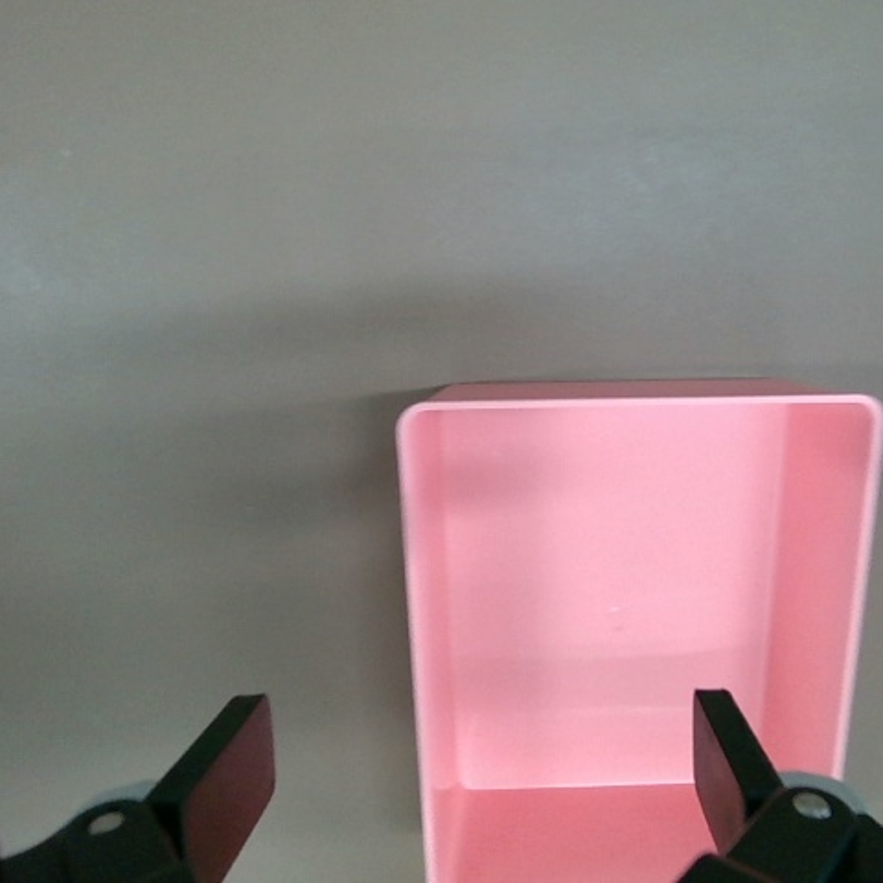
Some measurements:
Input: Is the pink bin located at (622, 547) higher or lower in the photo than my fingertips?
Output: Higher
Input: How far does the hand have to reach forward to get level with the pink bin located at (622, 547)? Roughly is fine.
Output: 30 centimeters
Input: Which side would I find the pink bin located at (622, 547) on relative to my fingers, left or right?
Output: Right
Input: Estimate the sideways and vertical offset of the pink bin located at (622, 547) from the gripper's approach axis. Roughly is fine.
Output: Right by 7 centimeters, then down by 4 centimeters
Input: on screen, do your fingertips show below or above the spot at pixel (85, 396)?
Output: Below
